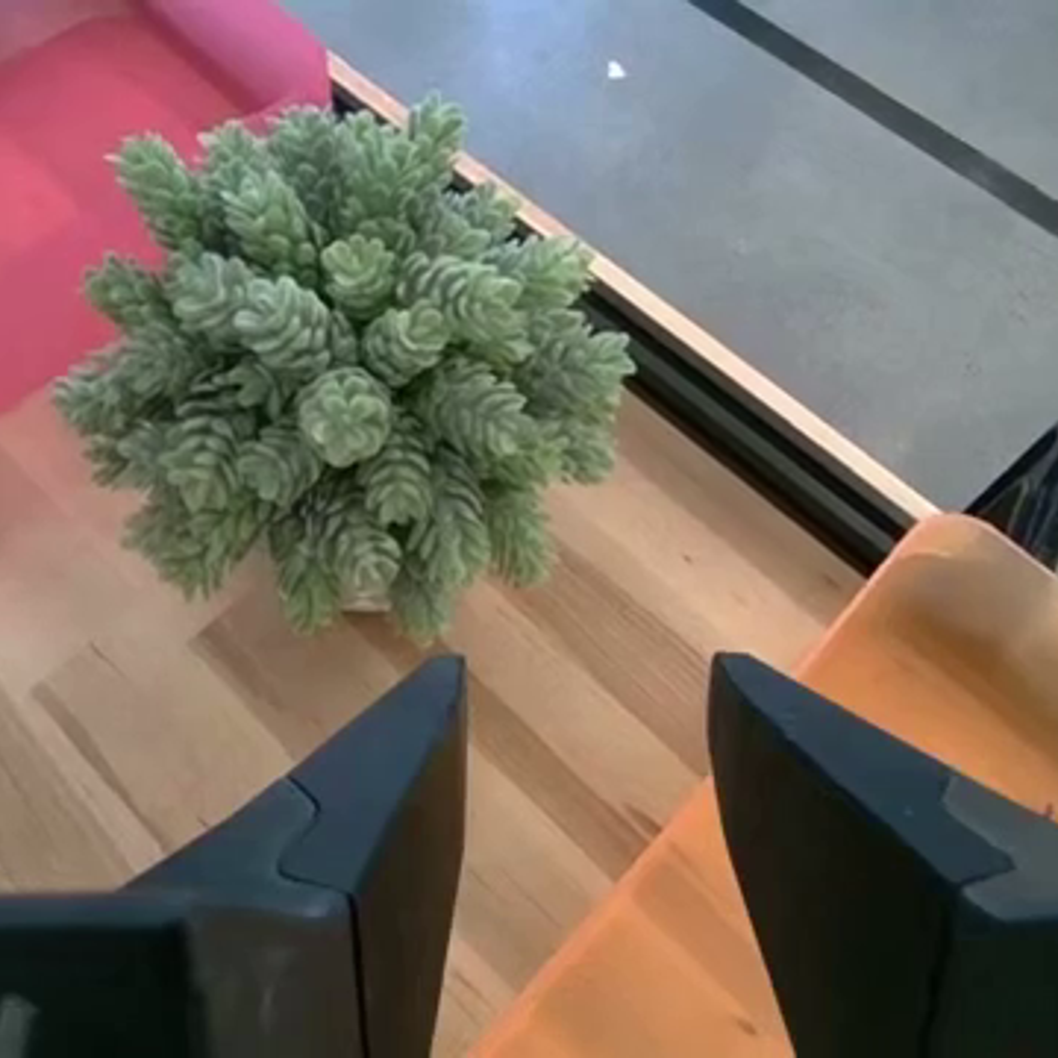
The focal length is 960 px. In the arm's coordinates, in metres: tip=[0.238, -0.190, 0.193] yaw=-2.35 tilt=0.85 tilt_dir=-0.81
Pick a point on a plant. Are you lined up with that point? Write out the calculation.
Plant: at (336, 360)
Where the gripper would land if lowered vertically: (522, 912)
Offset right in the picture ≈ -0.049 m
Offset up in the picture ≈ 0.106 m
Picture right, in the arm's axes = (cos(yaw), sin(yaw)) = (cos(-2.35), sin(-2.35)) = (-0.703, -0.711)
Picture up, in the arm's axes = (-sin(yaw), cos(yaw)) = (0.711, -0.703)
Move = offset right * picture right + offset up * picture up = -0.049 * (-0.703, -0.711) + 0.106 * (0.711, -0.703) = (0.110, -0.040) m
New position = tip + move = (0.238, -0.190) + (0.110, -0.040) = (0.348, -0.230) m
Length of the move = sqrt(0.110^2 + (-0.040)^2) = 0.117 m
Lined up (within 0.02 m)? 0.117 >= 0.02, so no
